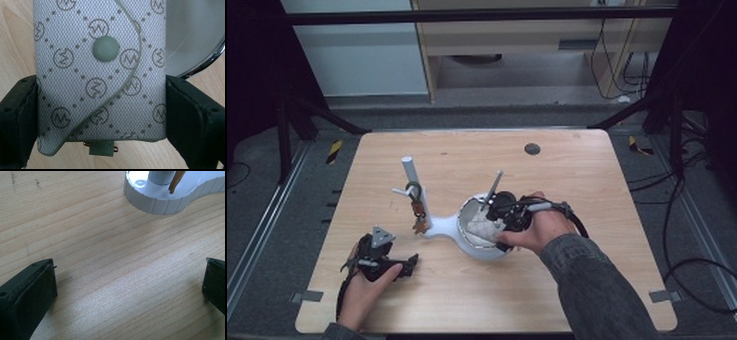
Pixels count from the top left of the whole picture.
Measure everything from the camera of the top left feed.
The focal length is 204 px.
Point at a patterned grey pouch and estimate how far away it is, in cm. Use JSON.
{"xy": [98, 57], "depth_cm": 7.5}
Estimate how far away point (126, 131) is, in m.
0.08
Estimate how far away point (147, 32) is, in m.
0.08
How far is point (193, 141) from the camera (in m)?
0.07
